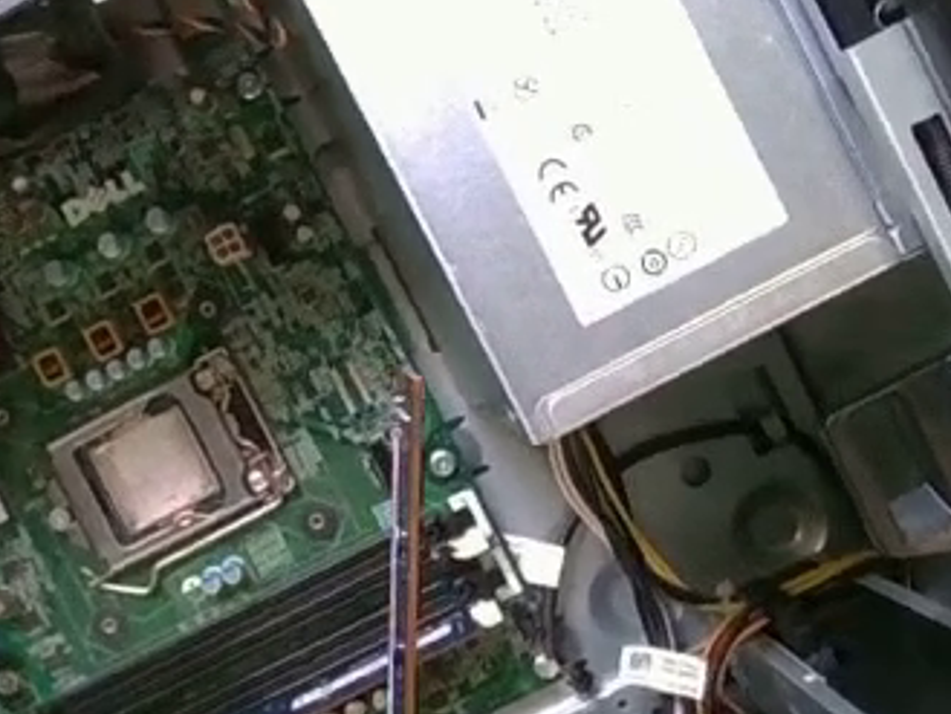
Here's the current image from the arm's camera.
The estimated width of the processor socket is 6.6 cm.
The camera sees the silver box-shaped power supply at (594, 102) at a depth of 21.1 cm.
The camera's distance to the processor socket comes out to 35.9 cm.
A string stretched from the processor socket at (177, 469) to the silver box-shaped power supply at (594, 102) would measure 19.1 cm.
